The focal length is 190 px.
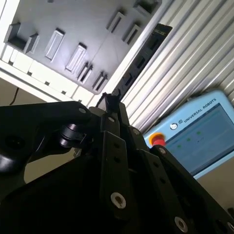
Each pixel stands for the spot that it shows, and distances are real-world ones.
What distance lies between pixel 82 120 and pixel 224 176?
2.123 meters

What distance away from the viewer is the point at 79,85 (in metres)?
0.409

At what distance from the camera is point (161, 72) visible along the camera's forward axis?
412mm

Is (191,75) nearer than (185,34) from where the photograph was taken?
No

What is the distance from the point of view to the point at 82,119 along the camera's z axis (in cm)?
10.4

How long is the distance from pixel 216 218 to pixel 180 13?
0.369 m

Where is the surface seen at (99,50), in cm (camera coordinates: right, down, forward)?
(-3.3, -12.8, 36.8)

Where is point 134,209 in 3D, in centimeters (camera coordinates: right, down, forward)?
(0.6, 3.2, 6.7)

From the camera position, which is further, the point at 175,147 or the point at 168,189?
the point at 175,147

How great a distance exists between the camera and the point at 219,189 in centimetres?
197.6

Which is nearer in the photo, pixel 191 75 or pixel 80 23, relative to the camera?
pixel 80 23

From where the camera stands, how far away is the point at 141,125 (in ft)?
1.561

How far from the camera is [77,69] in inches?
15.02

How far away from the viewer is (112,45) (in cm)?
36.6

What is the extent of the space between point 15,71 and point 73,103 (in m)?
0.335

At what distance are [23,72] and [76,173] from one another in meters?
0.372

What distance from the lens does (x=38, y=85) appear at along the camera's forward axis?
40.0 centimetres
